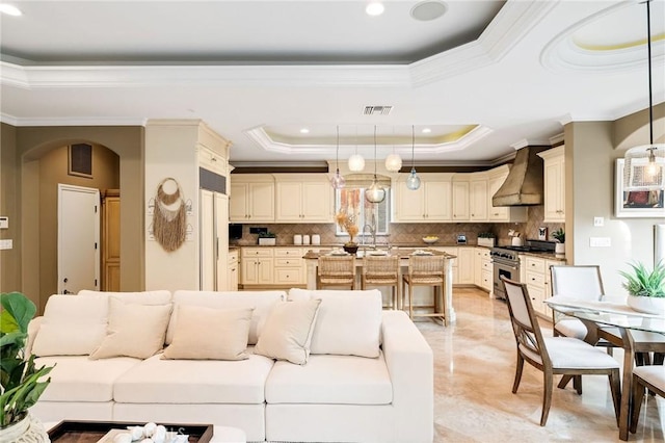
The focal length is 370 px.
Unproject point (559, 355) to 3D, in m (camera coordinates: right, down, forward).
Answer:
(1.59, 0.94, 2.62)

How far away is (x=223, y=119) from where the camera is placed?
15.3ft

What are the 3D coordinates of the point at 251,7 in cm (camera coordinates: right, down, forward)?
(-56, -149, 260)

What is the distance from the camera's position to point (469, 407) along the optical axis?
113 inches

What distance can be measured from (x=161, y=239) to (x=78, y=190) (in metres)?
2.03

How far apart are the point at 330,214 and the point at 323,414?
228 inches

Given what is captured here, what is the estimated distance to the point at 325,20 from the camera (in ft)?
9.08

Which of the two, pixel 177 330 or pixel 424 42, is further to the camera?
pixel 424 42

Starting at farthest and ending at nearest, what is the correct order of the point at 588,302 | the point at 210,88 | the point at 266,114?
the point at 266,114, the point at 210,88, the point at 588,302

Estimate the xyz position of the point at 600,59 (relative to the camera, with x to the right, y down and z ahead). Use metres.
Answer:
(2.26, -1.37, 3.16)

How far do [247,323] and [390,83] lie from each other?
2477 mm

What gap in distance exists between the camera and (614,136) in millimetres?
4539

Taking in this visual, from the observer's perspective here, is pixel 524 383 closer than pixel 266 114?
Yes

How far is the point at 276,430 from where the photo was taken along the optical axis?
7.54 ft

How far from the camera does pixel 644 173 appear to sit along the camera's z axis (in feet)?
8.36

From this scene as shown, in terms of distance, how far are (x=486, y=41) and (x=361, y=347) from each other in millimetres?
2480

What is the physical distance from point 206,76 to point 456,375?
11.8 feet

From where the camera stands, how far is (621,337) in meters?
2.50

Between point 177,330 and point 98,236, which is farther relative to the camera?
point 98,236

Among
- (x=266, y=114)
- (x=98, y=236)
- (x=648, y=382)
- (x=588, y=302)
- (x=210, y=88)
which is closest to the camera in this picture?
(x=648, y=382)

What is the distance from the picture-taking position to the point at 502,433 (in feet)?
8.23

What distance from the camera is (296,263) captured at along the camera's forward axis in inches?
302

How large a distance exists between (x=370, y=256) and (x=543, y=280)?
2506 millimetres
